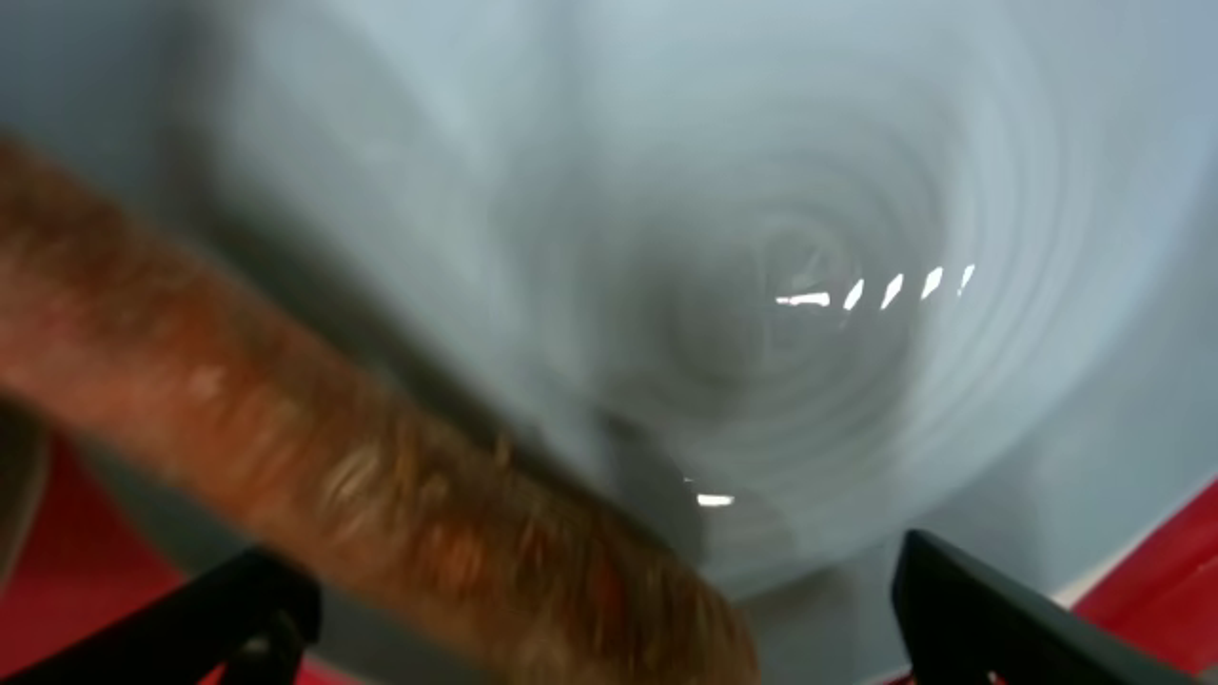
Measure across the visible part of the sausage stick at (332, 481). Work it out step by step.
Physical size ~ 2.1 cm
Opposite edges: (287, 554), (389, 391)
Apparent size = sqrt((389 - 287)**2 + (554 - 391)**2) = 192 px
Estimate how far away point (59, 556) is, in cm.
10.7
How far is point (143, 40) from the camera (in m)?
0.073
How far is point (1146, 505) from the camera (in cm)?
12.4
